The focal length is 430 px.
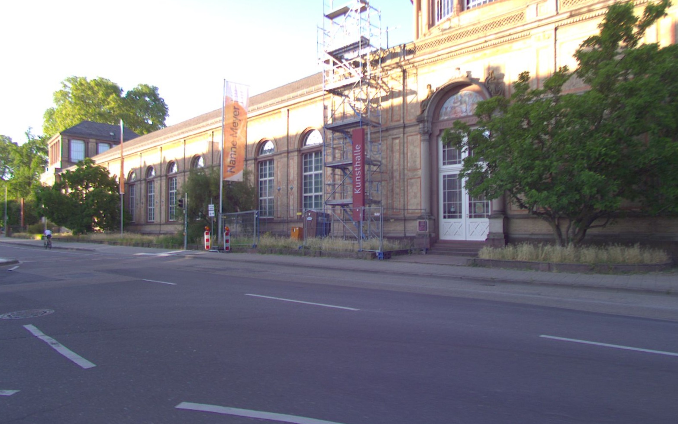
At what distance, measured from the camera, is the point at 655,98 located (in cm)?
1126

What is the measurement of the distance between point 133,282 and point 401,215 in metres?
13.7

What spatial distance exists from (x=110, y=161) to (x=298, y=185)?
33.8m

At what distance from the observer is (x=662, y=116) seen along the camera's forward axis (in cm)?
1284

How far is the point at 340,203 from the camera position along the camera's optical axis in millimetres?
22344

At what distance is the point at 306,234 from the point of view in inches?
1020

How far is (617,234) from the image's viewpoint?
16.4m

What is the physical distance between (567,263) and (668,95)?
17.3 ft

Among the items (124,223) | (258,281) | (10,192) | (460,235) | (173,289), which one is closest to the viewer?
(173,289)

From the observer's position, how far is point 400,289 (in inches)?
441

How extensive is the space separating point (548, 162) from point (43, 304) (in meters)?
14.5

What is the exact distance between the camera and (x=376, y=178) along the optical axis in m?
23.6

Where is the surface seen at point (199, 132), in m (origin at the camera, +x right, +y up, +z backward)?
(-12.08, 6.64, -37.07)

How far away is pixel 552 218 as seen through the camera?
1524 centimetres

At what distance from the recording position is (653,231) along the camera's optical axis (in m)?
15.7

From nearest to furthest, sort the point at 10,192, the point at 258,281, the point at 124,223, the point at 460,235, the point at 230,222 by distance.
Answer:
the point at 258,281
the point at 460,235
the point at 230,222
the point at 124,223
the point at 10,192

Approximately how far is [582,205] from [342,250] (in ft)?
31.9

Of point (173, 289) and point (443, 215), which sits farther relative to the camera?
point (443, 215)

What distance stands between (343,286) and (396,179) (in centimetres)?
1182

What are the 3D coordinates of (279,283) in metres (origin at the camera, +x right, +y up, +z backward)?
(-1.74, -2.03, -12.65)

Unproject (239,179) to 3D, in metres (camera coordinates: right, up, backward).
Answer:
(-6.11, 1.90, -26.33)

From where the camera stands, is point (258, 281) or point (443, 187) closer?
point (258, 281)

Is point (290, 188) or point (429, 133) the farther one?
point (290, 188)
